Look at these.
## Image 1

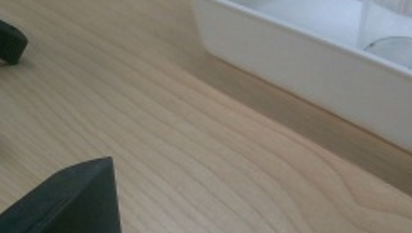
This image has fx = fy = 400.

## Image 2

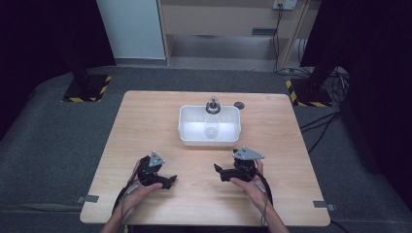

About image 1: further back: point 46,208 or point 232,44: point 232,44
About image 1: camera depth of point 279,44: 7.6 inches
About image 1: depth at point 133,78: 10.2 inches
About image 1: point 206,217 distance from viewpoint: 6.8 inches
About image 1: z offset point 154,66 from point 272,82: 1.6 inches
